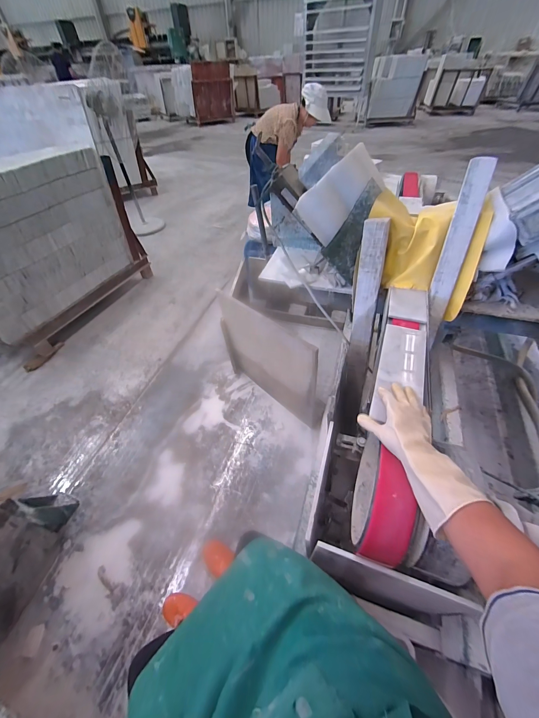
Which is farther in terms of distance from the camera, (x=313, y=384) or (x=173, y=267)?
(x=173, y=267)

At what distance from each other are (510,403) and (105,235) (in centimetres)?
244.5

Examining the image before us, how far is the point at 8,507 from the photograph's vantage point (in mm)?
895

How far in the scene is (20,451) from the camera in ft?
4.353

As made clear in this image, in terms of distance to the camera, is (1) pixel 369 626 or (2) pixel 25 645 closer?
(1) pixel 369 626

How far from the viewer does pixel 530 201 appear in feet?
2.191

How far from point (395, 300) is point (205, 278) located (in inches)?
67.90

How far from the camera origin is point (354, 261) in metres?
0.862

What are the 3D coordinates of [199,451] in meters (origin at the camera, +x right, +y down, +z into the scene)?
(-0.333, 0.443, 1.314)

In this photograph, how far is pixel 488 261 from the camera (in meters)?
0.750

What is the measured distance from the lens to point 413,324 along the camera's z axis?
2.472 feet

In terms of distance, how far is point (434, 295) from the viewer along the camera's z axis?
2.671ft

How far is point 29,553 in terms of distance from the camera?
960mm

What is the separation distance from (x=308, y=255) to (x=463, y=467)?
0.868 m

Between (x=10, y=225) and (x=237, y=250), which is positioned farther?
(x=237, y=250)

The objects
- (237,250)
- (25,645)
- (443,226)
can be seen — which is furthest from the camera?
(237,250)

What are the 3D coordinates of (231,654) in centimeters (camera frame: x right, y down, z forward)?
(-6.5, 50.2, 46.8)

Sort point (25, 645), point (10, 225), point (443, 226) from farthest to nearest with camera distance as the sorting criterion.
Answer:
1. point (10, 225)
2. point (25, 645)
3. point (443, 226)

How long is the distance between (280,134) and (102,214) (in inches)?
54.97

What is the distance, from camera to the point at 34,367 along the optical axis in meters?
1.694

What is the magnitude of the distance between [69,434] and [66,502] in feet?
1.219

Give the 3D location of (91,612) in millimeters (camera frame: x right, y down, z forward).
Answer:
(-621, 882, 960)

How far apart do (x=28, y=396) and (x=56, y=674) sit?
127.6 centimetres
